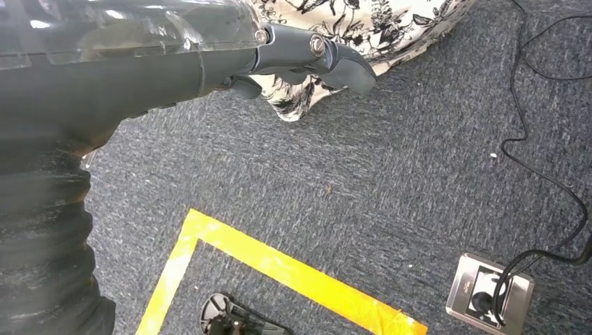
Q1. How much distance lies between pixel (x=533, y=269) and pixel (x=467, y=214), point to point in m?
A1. It comes to 0.131 m.

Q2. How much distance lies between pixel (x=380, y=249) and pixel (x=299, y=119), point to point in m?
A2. It comes to 0.340 m.

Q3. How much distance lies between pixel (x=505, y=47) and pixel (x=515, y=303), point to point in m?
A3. It comes to 0.495 m.

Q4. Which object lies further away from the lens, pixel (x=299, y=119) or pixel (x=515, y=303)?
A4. The more distant is pixel (x=299, y=119).

